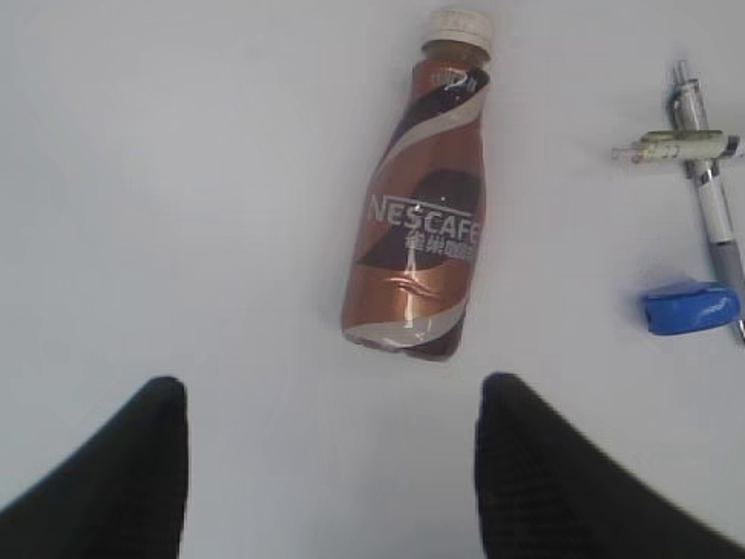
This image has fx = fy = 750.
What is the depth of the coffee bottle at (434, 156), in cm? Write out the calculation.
Physical size ≈ 16.1 cm
Opposite edges: (396, 349), (463, 10)
Size in the image = √((463 − 396)² + (349 − 10)²) = 346 px
Distance from the camera = focal length × physical size / size in the image = 750 × 16.1 / 346 = 34.9 cm
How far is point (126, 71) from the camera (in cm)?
39.4
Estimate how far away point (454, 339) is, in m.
0.345
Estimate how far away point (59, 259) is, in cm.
39.3
